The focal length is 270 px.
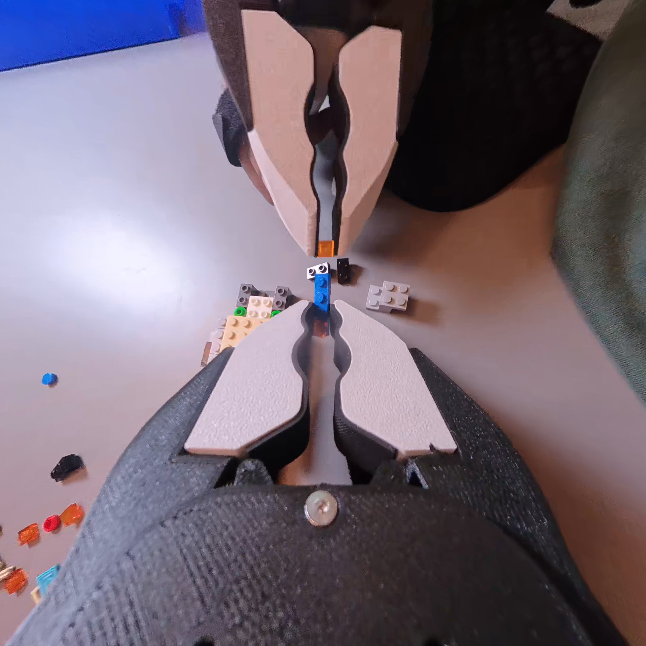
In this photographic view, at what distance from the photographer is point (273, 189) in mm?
119

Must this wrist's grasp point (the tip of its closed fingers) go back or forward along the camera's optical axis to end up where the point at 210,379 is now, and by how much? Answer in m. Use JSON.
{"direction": "back", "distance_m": 0.062}

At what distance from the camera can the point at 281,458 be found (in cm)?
7.1

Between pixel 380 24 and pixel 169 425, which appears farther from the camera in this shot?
pixel 380 24

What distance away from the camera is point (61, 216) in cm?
23.2

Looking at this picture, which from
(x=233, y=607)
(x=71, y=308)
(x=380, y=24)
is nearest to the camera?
(x=233, y=607)

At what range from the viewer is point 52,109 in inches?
10.87

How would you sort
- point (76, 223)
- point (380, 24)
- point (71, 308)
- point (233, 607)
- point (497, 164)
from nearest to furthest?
point (233, 607)
point (380, 24)
point (497, 164)
point (71, 308)
point (76, 223)

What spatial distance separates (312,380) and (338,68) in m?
0.152

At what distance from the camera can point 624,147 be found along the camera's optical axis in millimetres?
140

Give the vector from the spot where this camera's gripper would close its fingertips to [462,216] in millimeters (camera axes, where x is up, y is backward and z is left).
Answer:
(65, -43, -96)

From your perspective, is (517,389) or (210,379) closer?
(210,379)

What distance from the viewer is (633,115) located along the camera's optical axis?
13.6 centimetres

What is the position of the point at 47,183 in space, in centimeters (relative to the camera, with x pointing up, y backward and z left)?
(12.7, -24.6, 25.0)

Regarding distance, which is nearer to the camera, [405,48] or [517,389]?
[405,48]

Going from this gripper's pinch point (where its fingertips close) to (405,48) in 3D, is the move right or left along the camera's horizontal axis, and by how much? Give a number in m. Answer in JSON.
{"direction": "right", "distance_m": 0.035}

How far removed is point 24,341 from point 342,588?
276 mm

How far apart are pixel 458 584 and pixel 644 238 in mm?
188

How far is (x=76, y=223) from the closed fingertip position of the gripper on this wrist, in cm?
23.6

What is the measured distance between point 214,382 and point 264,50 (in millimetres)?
127

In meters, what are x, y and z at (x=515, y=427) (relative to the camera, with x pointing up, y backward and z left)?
(-0.057, -0.147, -0.105)

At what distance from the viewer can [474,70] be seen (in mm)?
196

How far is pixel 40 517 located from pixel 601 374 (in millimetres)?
335

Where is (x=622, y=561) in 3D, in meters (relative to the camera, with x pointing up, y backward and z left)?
(-0.111, -0.126, -0.140)

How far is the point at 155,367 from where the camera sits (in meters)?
0.183

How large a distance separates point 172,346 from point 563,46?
344 millimetres

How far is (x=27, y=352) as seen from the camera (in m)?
0.197
